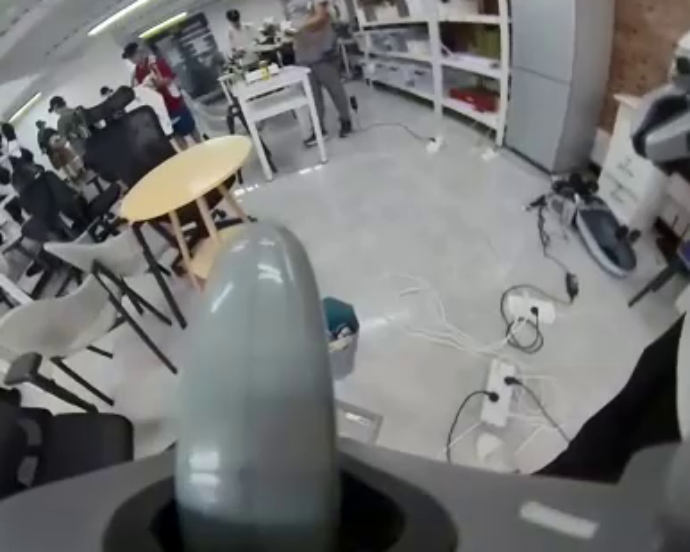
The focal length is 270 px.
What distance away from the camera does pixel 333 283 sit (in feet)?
4.487

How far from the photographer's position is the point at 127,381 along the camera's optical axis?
1014 millimetres

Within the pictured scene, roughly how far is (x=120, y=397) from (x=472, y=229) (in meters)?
2.100

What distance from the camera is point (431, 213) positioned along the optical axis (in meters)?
1.672

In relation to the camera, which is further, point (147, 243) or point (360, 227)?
point (360, 227)

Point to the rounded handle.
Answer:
(252, 370)

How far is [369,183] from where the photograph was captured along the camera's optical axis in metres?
1.986

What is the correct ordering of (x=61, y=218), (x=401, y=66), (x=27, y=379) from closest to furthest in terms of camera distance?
(x=27, y=379) < (x=61, y=218) < (x=401, y=66)

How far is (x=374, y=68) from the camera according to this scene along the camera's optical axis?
11.122ft

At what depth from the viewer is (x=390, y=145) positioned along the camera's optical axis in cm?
239.4

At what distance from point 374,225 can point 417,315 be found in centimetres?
65.2

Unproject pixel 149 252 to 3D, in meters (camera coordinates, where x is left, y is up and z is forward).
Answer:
(0.829, 0.121, 0.960)

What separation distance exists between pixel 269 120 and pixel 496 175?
3.127 metres

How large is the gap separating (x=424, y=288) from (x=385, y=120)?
2346mm

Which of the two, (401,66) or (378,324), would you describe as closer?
(378,324)

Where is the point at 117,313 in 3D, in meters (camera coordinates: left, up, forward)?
(0.883, -0.135, 0.802)

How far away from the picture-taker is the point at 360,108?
329.5cm

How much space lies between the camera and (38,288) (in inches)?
62.19
